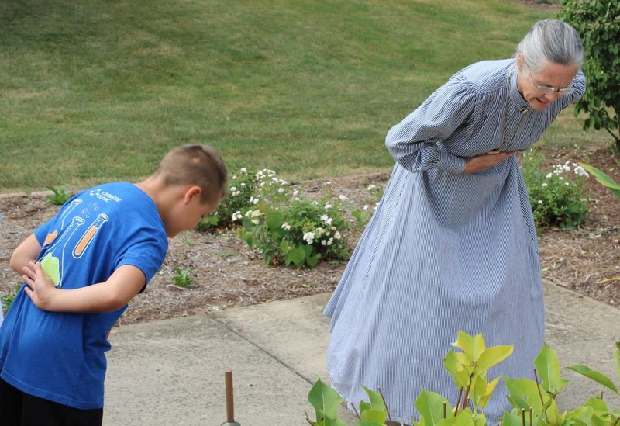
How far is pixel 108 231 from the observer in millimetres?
2299

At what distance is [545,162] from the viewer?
25.1ft

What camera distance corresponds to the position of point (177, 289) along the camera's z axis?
488 centimetres

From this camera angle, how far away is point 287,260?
5.23m

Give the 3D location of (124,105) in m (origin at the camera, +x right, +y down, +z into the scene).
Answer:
(-2.22, -1.29, 10.83)

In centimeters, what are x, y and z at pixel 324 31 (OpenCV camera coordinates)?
(25, -312, 1561)

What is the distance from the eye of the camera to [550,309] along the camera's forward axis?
4.75 metres

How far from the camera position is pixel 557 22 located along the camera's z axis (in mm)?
2932

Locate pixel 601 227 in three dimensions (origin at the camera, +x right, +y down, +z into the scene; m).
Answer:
(1.92, 0.10, 5.98)

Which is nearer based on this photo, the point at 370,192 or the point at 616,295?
the point at 616,295

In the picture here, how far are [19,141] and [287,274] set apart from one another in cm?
453

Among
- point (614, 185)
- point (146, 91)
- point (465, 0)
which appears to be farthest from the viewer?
point (465, 0)

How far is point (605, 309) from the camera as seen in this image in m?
4.73

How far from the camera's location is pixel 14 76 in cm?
1195

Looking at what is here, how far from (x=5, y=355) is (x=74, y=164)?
5561mm

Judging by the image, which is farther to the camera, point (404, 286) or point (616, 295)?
point (616, 295)

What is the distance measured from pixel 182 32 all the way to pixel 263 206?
9648mm

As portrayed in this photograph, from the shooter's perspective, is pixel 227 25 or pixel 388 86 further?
pixel 227 25

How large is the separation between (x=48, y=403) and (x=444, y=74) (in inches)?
473

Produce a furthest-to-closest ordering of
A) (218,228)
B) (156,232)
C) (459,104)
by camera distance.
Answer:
(218,228), (459,104), (156,232)

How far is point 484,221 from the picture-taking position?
11.0 ft

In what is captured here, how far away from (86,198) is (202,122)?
7.62 metres

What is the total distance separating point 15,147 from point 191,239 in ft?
11.5
